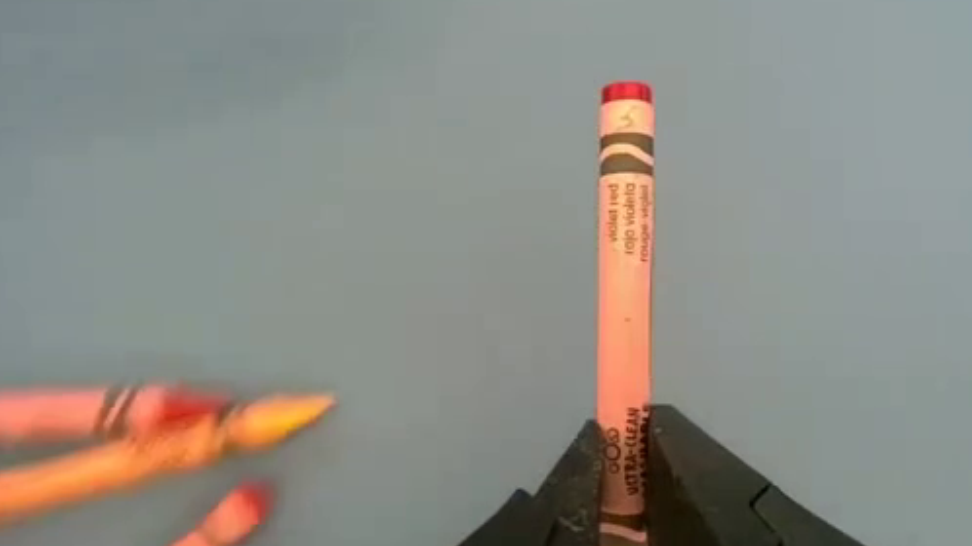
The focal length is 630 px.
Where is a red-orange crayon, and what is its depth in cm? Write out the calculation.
Pixel: (12, 416)
Edges: (66, 389), (69, 438)
Apparent size = √((69 − 66)² + (438 − 389)²) = 49 px
Actual size ≈ 1.0 cm
Depth = focal length × actual size ÷ apparent size = 630 × 1.0 ÷ 49 = 12.9 cm
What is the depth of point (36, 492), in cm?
13.0
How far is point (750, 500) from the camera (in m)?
0.070
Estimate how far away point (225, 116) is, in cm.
14.6
